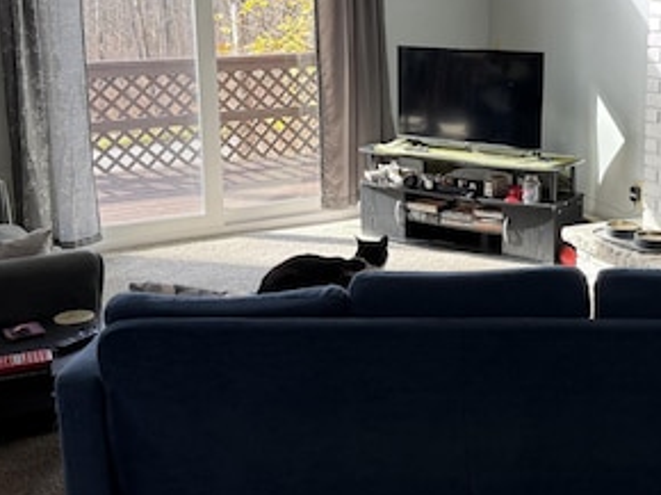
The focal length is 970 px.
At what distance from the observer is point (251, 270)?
507cm

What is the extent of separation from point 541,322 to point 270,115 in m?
3.87

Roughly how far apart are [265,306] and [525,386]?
639mm

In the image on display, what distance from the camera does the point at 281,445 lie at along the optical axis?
2.38 metres

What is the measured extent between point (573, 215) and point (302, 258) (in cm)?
258

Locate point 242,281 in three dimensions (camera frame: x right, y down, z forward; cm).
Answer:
(-42, 16, 489)

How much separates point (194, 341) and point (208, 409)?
174 millimetres

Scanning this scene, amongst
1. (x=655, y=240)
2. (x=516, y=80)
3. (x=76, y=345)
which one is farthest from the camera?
(x=516, y=80)

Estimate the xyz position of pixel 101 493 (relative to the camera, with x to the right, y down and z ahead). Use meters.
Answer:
(-0.52, 0.57, 2.43)

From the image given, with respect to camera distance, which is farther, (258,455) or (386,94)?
(386,94)

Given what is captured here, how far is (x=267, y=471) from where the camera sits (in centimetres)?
242

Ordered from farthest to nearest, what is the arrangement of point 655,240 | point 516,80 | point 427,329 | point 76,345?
point 516,80 > point 655,240 > point 76,345 > point 427,329

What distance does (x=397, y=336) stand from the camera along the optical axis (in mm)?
2249

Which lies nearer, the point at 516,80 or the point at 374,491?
the point at 374,491

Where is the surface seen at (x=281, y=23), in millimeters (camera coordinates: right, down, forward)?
(-288, -1321, 5698)

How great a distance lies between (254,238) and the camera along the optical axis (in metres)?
5.65

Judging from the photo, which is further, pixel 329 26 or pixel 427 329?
pixel 329 26

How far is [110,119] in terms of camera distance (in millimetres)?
5486

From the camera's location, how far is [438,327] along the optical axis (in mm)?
2232

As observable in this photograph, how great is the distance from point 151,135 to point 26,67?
796 mm

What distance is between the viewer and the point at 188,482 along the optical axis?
96.8 inches

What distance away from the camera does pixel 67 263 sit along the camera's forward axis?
126 inches

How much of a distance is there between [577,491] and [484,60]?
10.6 feet
